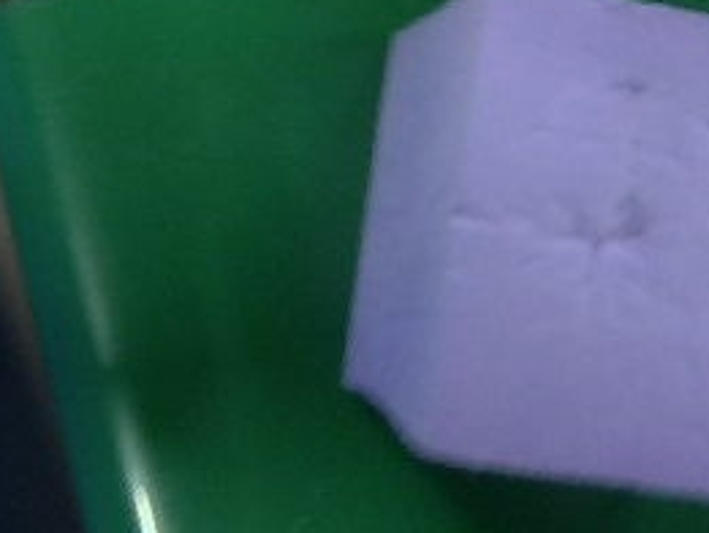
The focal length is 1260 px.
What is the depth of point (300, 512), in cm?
20.6
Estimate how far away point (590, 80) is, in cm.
17.2
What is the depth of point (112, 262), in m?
0.204
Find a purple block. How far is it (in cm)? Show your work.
Location: (647, 210)
Edge pixels: (602, 481), (673, 10)
Apparent size = √((673 - 602)² + (481 - 10)²) = 476 px
True size ≈ 6.5 cm
Distance from the camera = focal length · true size / apparent size = 1260 · 6.5 / 476 = 17.2 cm
